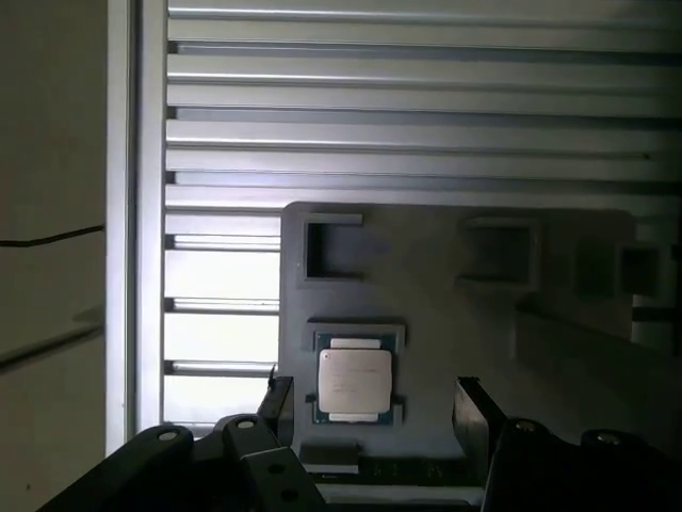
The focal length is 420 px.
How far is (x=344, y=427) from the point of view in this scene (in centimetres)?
25.7

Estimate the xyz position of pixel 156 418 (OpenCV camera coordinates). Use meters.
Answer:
(-0.118, 0.100, 0.265)

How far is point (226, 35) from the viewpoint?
0.26m

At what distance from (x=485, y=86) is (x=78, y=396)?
48.78 inches

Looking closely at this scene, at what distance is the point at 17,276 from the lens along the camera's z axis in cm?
108.2

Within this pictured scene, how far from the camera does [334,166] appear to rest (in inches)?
10.20

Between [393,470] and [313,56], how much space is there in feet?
0.84

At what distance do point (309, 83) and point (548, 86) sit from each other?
0.15 meters

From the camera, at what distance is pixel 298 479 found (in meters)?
0.08

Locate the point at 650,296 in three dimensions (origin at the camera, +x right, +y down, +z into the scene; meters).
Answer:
(0.165, 0.019, 0.223)

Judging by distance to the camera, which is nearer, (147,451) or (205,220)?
(147,451)

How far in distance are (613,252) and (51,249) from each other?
4.070 ft

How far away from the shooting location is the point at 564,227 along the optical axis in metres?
0.26

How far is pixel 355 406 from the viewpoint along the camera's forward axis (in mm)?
243

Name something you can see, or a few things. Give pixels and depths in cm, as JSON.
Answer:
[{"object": "cpu", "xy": [354, 385], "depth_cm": 24.2}]

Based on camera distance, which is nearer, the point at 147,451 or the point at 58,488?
the point at 147,451

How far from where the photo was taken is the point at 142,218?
261mm

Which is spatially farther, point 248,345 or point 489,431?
point 248,345
